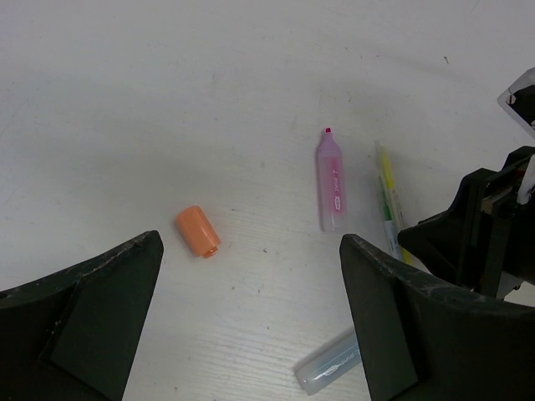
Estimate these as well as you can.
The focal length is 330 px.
distance from fingertips to the orange cap: 5.3 inches
the pink highlighter sideways distance from gripper: right 2.8 inches
forward gap from the jaw tips along the gripper's axis to the pink highlighter: 5.1 inches
